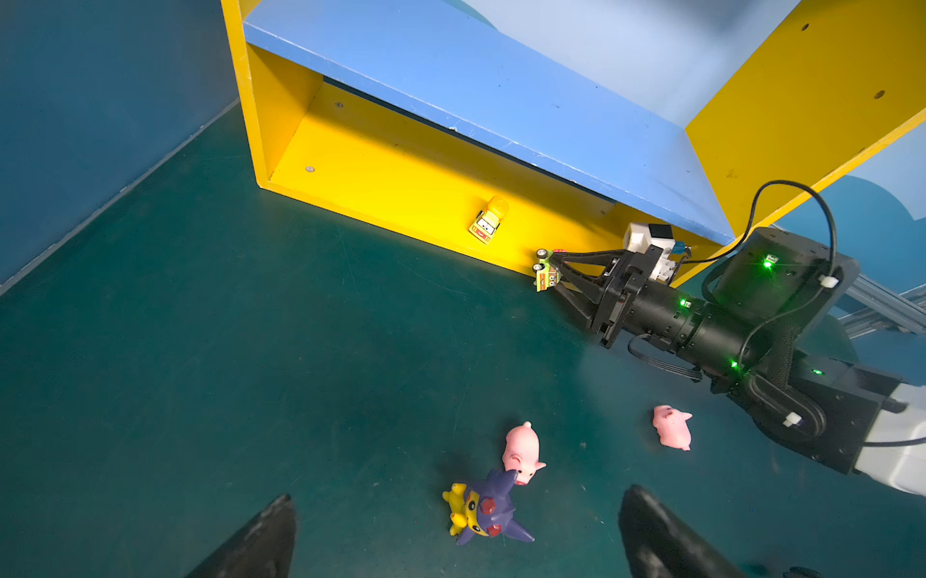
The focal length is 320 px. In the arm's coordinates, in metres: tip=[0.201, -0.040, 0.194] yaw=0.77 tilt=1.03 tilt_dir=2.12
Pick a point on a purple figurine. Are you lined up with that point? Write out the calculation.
Purple figurine: pixel (488, 511)
Going straight down, the gripper lands at: (369, 518)
Gap right in the picture ~ 0.073 m
Gap up in the picture ~ 0.003 m
Picture right, in the arm's axes = (cos(yaw), sin(yaw)) = (cos(0.77), sin(0.77)) = (0.718, 0.696)
Picture up, in the arm's axes = (-sin(yaw), cos(yaw)) = (-0.696, 0.718)
Move = gap right * picture right + gap up * picture up = 0.073 * (0.718, 0.696) + 0.003 * (-0.696, 0.718) = (0.050, 0.053) m
Goal = tip + move = (0.201, -0.040) + (0.050, 0.053) = (0.251, 0.013) m
Length of the move = sqrt(0.050**2 + 0.053**2) = 0.073 m
Lined up (within 0.02 m)? 0.073 >= 0.02, so no
